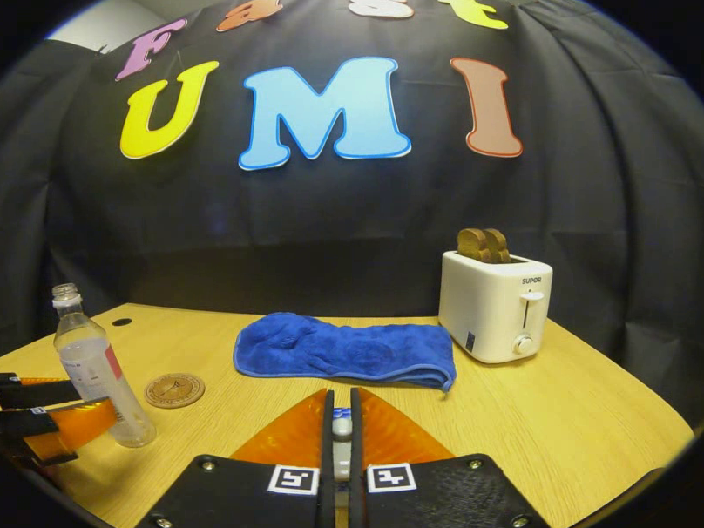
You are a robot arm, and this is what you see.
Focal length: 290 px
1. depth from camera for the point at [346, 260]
0.564 metres
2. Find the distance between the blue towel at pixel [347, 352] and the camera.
0.394 metres
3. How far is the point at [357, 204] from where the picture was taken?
0.540 metres
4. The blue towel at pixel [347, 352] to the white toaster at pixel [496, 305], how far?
0.229 metres
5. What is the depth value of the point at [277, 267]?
0.576 metres
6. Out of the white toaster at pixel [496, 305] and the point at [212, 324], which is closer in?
The white toaster at pixel [496, 305]
